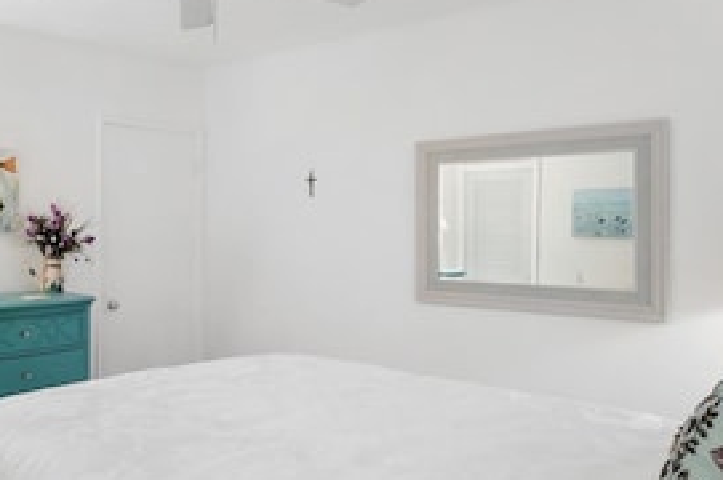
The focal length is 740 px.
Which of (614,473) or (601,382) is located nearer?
(614,473)

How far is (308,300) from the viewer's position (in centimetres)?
443

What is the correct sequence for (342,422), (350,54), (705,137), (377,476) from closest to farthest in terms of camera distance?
1. (377,476)
2. (342,422)
3. (705,137)
4. (350,54)

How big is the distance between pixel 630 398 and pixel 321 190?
6.17 ft

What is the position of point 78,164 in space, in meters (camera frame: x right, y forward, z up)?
(-1.65, 4.03, 0.44)

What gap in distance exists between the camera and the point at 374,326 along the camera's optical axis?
416 centimetres

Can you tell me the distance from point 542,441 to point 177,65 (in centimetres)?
354

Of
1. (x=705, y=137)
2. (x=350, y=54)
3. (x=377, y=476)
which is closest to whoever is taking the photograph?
(x=377, y=476)

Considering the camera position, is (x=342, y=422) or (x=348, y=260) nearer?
(x=342, y=422)

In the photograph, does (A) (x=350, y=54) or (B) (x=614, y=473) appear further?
(A) (x=350, y=54)

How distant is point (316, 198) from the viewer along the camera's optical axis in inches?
173

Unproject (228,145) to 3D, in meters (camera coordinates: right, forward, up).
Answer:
(-0.90, 4.79, 0.63)

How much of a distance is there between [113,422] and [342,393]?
786 millimetres

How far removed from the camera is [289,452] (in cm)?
180

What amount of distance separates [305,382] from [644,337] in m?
1.64

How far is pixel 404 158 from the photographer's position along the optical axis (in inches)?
160

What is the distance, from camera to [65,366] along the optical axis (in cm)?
344

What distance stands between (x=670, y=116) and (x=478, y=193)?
0.86 metres

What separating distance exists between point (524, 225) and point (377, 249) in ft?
2.60

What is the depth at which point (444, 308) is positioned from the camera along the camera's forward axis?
3.95 metres

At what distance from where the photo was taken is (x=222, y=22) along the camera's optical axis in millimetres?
3818

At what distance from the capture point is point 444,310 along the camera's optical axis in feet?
13.0

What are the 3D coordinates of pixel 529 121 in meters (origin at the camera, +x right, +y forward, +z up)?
(0.74, 3.73, 0.56)
